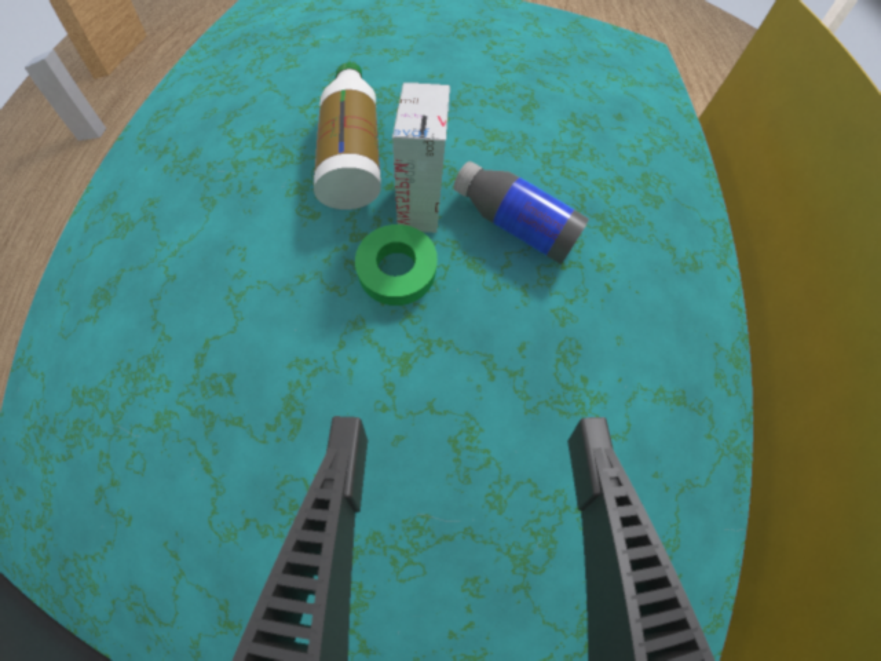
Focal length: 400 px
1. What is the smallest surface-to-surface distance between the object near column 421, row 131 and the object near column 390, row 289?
0.6 centimeters.
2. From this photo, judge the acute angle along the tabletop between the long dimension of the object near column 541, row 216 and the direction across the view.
34°.
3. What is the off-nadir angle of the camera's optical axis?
19°.
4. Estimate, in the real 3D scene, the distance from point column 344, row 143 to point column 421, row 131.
9.7 centimeters.
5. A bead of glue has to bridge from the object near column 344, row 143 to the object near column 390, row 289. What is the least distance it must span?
3.6 centimeters.
